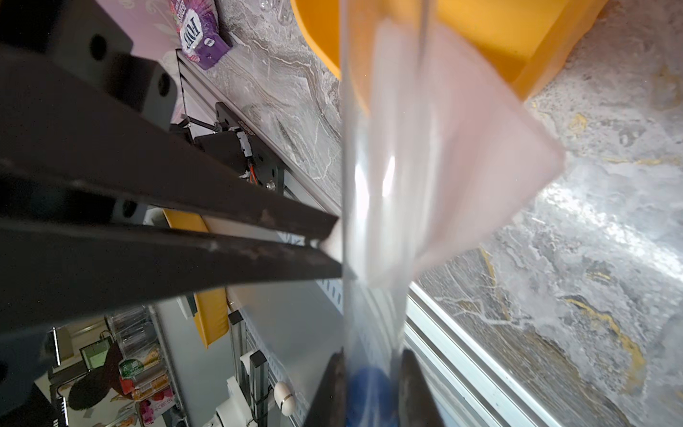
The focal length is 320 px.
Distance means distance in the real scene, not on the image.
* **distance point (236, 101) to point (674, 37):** 47.1 cm
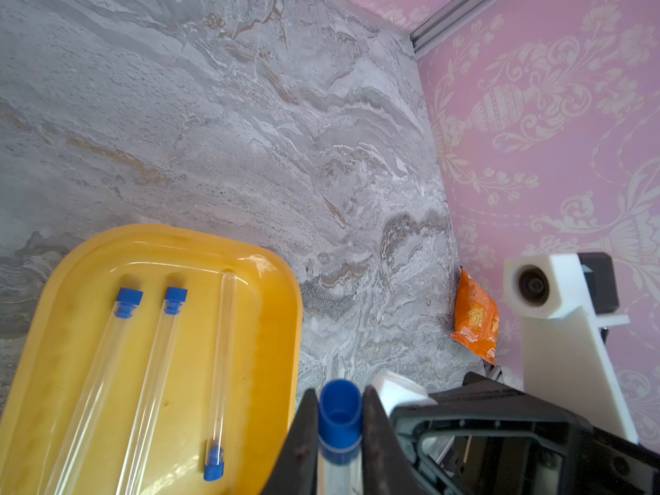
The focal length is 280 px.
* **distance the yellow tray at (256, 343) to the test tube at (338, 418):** 20.6 cm
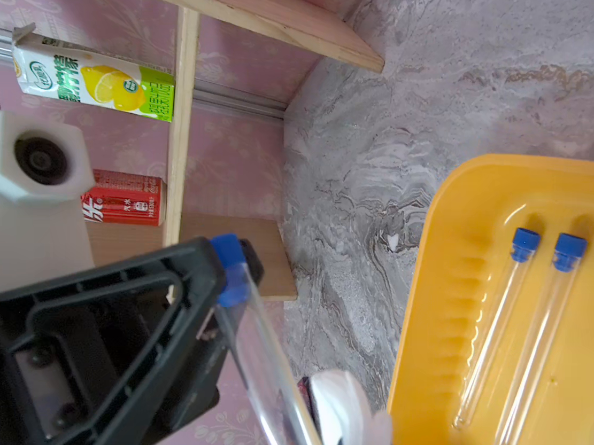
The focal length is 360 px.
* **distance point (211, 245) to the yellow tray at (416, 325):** 18.6 cm
